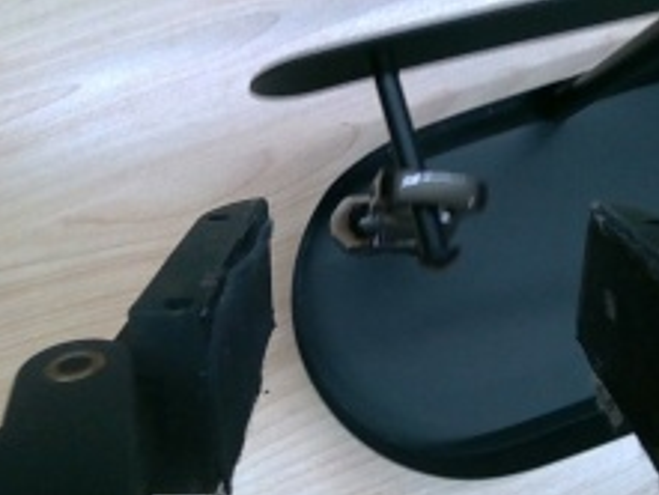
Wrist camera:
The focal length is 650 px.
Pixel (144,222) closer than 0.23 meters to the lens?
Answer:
no
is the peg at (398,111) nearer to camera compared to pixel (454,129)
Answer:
yes
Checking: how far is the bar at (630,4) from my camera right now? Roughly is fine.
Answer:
0.12 meters
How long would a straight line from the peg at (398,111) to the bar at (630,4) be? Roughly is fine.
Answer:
0.05 meters
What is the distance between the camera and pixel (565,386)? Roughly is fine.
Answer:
0.30 meters
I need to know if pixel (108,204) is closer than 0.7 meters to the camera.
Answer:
yes
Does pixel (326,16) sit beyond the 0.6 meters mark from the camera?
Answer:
no
